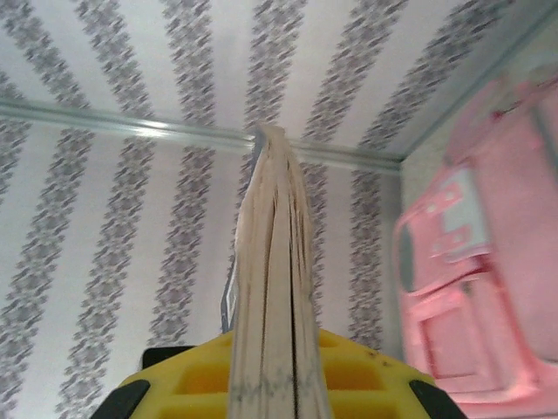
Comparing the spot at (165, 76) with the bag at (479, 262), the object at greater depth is the spot at (165, 76).
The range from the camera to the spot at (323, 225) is 79cm.
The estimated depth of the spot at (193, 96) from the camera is 69cm.
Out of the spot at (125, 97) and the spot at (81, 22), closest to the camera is the spot at (81, 22).
